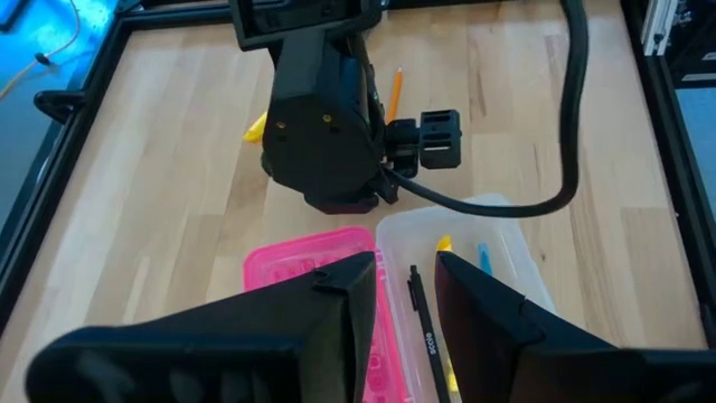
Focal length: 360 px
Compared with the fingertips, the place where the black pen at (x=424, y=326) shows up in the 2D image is lower.
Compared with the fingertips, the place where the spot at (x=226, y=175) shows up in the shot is higher.
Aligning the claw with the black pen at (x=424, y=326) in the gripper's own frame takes 0.047 meters right and 0.161 meters down.
